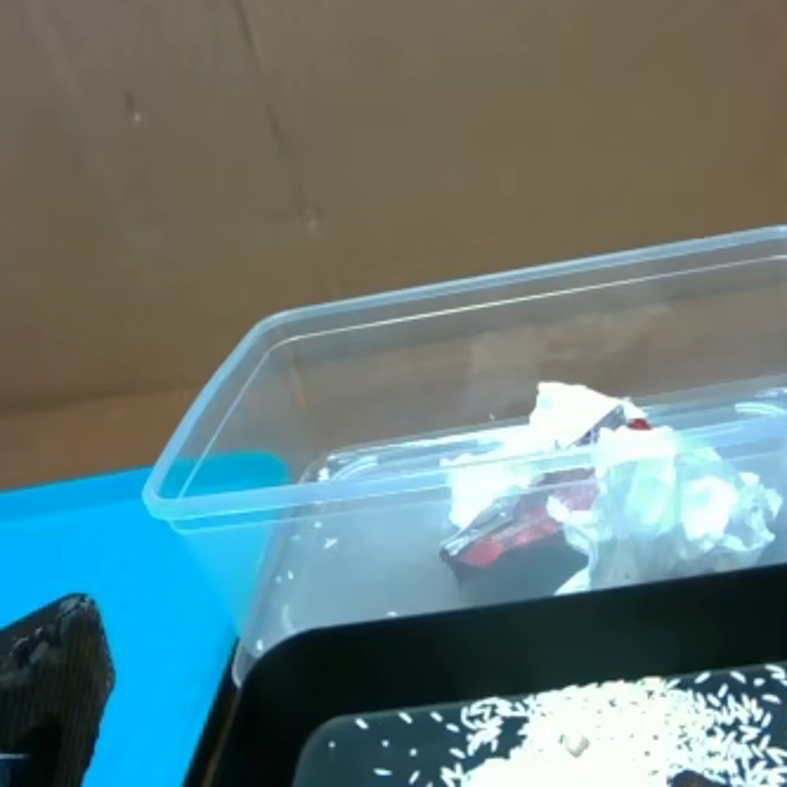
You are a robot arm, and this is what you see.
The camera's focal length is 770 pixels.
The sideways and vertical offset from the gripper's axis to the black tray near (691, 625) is 84 mm to the right and 143 mm down.
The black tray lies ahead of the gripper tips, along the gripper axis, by 153 mm.
